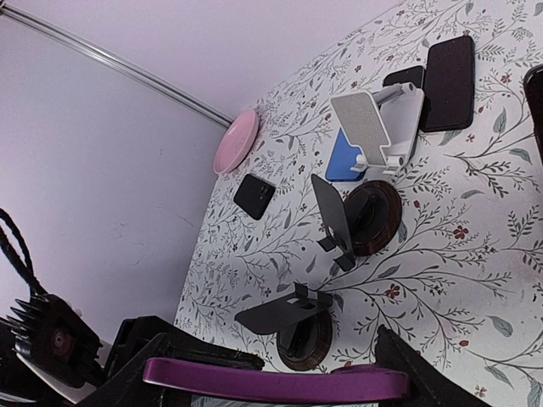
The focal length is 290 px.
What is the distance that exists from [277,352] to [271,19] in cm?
64.2

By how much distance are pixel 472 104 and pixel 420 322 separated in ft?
0.762

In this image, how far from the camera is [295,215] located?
45.0 cm

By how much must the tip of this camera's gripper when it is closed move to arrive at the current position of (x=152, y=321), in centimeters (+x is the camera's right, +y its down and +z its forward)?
(-8.1, 2.7, 7.5)

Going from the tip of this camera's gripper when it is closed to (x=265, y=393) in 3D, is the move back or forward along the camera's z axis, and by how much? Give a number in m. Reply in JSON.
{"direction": "back", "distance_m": 0.035}

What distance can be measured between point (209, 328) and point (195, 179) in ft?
1.595

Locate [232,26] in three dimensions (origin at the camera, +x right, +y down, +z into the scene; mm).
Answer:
(-94, -416, 595)

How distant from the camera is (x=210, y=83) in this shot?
2.646 feet

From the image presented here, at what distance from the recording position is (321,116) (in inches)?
19.81

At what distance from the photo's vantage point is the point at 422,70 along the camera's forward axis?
32.2 cm

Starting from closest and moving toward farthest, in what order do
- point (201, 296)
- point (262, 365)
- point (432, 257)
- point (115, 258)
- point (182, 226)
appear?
point (262, 365)
point (432, 257)
point (201, 296)
point (115, 258)
point (182, 226)

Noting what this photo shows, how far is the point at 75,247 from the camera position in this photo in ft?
2.061

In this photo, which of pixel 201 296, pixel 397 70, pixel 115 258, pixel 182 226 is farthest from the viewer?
pixel 182 226

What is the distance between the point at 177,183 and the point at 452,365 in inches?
31.75

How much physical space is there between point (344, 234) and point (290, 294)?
0.123 m

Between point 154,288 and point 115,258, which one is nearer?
point 115,258

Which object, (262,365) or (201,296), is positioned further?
(201,296)

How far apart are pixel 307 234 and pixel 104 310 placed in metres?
0.601

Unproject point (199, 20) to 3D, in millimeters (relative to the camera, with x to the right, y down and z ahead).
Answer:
(-177, -440, 591)

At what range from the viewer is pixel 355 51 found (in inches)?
19.67

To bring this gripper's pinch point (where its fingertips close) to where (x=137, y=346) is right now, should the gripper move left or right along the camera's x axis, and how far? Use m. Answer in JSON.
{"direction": "left", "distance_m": 0.087}

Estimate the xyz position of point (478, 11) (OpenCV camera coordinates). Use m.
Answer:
(0.290, -0.269, 0.273)

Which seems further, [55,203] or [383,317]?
[55,203]

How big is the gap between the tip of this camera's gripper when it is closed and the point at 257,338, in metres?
0.341

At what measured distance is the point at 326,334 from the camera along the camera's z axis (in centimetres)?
29.9

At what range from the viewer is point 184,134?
0.870 m

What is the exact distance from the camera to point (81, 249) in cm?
63.7
